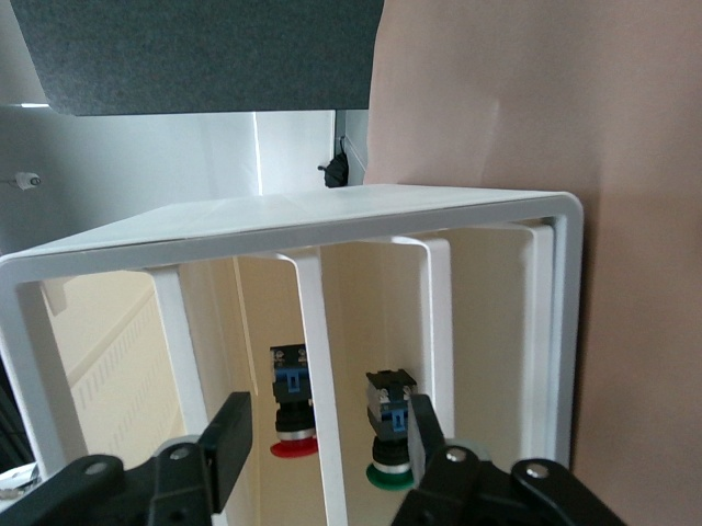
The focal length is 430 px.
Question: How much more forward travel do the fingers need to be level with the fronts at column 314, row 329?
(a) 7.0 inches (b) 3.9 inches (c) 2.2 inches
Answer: (c)

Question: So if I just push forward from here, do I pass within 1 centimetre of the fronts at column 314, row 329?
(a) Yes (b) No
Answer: (b)

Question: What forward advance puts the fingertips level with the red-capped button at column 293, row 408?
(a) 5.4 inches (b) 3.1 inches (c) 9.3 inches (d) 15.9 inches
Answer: (a)

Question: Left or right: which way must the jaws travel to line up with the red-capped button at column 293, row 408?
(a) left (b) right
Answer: (a)

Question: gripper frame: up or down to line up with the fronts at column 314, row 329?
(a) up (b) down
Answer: (a)

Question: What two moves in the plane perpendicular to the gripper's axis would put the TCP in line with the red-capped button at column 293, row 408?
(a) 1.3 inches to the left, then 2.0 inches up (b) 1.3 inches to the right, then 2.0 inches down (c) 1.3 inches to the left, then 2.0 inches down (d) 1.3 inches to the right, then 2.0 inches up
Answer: (c)

